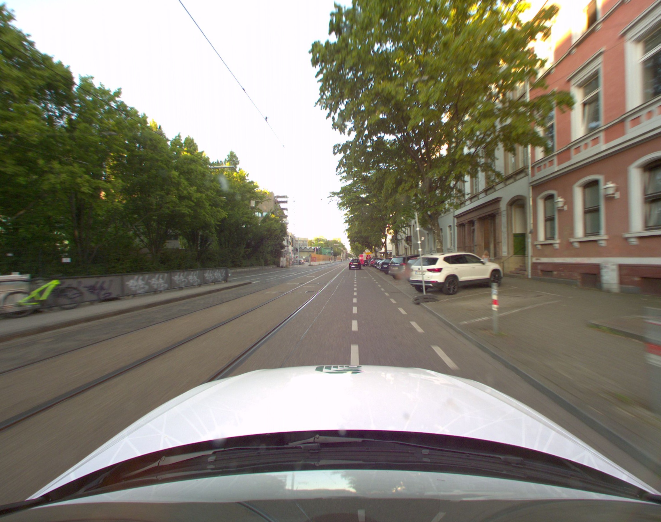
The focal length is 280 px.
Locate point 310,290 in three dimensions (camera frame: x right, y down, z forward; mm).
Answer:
(-921, 1340, 13153)

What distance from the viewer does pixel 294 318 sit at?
702 cm

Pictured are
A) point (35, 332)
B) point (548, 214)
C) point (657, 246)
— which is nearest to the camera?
point (35, 332)

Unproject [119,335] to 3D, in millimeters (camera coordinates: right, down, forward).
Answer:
(-4199, 1470, 5696)

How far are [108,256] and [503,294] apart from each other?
25298 millimetres

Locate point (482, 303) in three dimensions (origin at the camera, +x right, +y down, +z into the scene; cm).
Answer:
(438, 122, 809)

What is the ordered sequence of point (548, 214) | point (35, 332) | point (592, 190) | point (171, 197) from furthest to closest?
point (171, 197), point (548, 214), point (592, 190), point (35, 332)

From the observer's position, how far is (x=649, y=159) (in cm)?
835

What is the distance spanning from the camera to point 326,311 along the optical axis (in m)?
7.94

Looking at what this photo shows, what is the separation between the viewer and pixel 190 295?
461 inches

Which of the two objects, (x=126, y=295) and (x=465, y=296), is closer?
(x=465, y=296)

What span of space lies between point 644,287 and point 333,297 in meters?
9.81

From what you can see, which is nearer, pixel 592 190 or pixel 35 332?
pixel 35 332

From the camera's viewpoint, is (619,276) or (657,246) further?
(619,276)

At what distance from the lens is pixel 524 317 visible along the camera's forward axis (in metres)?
6.26

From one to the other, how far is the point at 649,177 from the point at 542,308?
19.8 ft

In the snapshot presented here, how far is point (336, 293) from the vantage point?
39.3 feet

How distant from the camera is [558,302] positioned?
764 cm

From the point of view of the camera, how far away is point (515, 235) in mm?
15912

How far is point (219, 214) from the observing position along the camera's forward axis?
83.7ft

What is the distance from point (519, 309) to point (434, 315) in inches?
82.1

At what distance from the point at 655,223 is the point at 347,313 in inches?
379

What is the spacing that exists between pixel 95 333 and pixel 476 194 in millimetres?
21914
